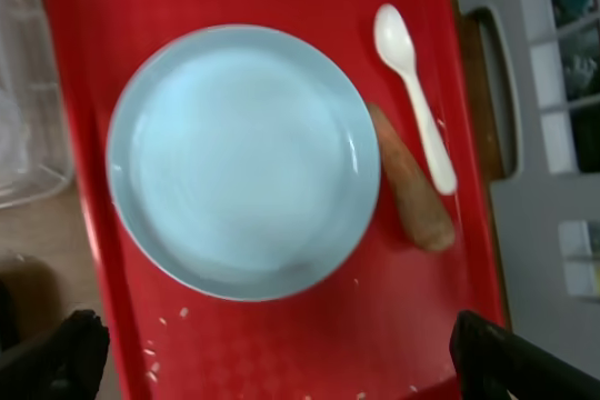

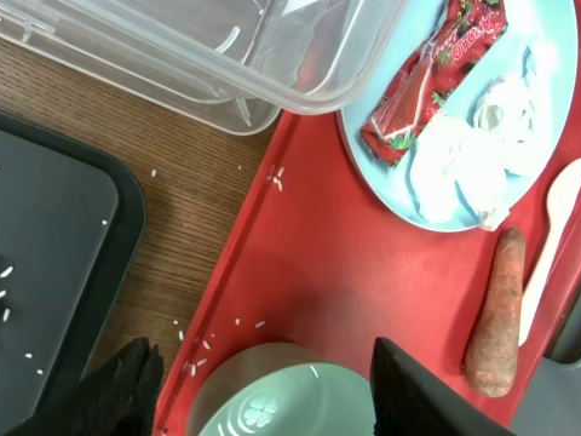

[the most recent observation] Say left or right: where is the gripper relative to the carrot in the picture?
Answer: Left.
